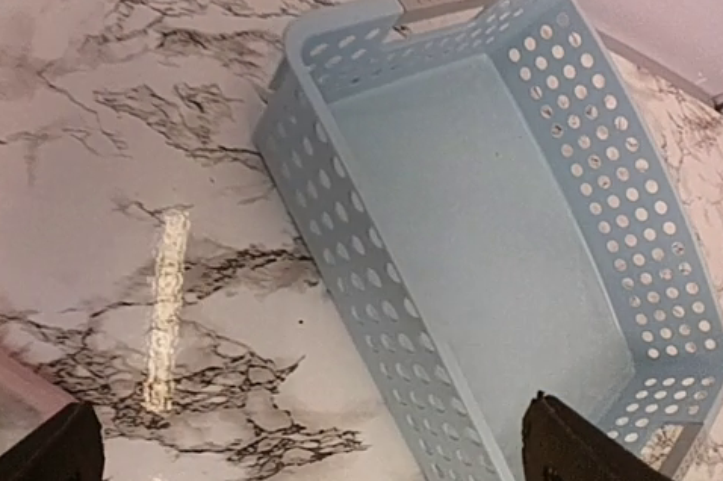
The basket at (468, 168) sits 0.24 meters from the gripper's fingertips.
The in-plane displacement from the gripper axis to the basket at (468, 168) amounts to 0.10 meters to the right and 0.04 meters down.
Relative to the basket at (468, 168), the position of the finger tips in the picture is lower.
